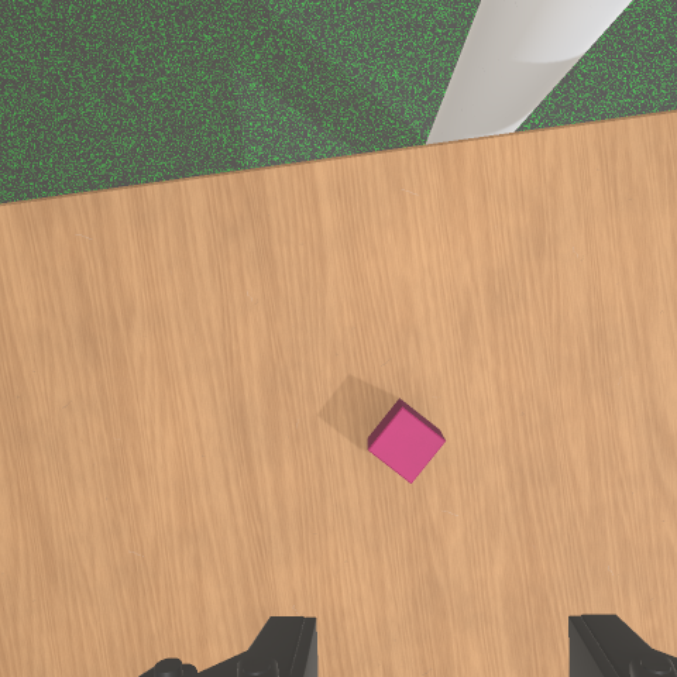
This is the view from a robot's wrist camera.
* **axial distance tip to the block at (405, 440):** 0.22m
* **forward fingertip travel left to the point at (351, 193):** 0.24m
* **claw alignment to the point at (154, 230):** 0.15m to the left, 0.12m up
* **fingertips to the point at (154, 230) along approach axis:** 0.24m
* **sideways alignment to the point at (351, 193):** 0.03m to the left
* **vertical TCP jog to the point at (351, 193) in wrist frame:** 0.14m up
